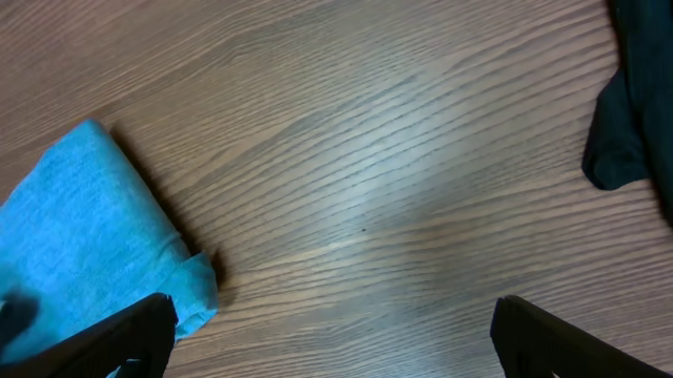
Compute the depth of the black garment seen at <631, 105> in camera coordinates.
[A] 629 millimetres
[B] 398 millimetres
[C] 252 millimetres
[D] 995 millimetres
C

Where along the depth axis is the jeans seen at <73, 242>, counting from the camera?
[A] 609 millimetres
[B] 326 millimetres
B

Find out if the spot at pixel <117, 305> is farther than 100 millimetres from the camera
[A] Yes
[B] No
A

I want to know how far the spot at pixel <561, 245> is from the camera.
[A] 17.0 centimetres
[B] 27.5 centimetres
B

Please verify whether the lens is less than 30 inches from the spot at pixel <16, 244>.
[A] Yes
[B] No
A

